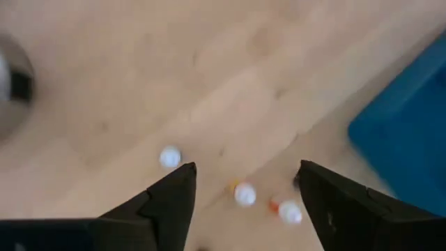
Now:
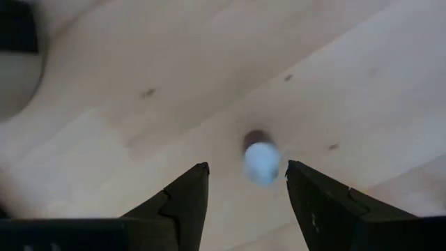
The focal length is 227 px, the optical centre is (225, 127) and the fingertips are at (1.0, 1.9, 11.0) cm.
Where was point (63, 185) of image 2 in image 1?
[19, 206]
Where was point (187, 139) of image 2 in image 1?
[125, 156]
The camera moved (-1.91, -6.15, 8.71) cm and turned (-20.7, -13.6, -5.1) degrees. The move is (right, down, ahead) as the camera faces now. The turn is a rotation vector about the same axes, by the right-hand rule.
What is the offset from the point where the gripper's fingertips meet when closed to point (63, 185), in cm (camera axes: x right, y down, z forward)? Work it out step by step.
Same point in image 1: (19, 206)
Lens distortion: small
Without the rotation = (19, 206) rotated by (20.7, 13.6, 5.1) degrees = (105, 103)
Disparity in y = 103 - 185 = -82 px
Pixels from centre = 103 - 127 = -24 px
Depth = (focal length * move down - pixels from centre * move ahead) / disparity = (227 * (-6.15) - (-24) * 8.71) / (-82) = (-1396.05 - (-209.04)) / (-82) = -1187.01 / (-82) = 14.5 cm
Right of the camera ~ -10.5 cm
Down from the camera ~ 3.7 cm
Offset = (right, down, depth) - fingertips = (-10.5, 3.7, 14.5) - (1.0, 1.9, 11.0) = (-11.5, 1.8, 3.5) cm
If I closed now, would that point be between the fingertips? no
